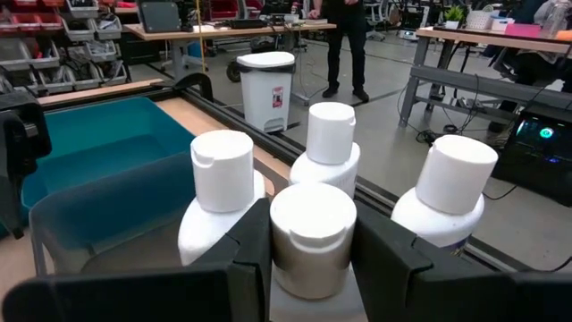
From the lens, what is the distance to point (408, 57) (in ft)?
15.85

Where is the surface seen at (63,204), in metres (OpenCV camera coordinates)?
(-0.199, 0.037, 0.254)

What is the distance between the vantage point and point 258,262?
0.221 feet

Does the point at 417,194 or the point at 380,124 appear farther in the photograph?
the point at 380,124

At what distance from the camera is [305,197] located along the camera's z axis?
3.78 inches

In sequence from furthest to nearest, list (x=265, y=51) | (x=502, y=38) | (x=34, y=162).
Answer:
(x=265, y=51), (x=502, y=38), (x=34, y=162)

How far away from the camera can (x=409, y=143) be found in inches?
93.32

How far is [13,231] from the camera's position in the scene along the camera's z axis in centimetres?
16.9

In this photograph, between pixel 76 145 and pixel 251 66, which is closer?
pixel 76 145

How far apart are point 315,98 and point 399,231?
10.573 ft

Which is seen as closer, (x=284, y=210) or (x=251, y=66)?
(x=284, y=210)

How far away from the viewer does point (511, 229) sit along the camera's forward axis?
1546 millimetres

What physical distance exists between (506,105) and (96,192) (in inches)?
103.47

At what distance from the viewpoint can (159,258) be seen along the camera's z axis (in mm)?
297

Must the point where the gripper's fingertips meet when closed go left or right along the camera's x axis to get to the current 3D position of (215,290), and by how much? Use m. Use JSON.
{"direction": "left", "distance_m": 0.020}

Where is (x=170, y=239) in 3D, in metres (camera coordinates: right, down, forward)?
(-0.130, 0.085, 0.320)

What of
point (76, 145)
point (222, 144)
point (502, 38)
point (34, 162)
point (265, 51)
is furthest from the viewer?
point (265, 51)

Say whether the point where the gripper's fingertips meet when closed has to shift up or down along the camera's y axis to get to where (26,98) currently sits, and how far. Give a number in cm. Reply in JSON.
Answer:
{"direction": "up", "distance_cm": 6.5}

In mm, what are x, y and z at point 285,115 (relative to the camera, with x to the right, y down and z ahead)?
(-15, -394, 2437)

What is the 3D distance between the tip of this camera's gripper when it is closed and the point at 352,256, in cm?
2.1

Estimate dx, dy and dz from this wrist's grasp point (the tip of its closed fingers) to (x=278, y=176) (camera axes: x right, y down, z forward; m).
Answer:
(-0.020, -0.004, 0.190)

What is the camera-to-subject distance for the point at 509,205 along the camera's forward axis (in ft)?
5.65

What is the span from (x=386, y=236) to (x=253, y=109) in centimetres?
225.5

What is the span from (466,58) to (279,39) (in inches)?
76.69

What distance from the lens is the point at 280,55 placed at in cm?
227.6

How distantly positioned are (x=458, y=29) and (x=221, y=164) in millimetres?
2568

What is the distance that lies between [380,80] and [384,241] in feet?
13.58
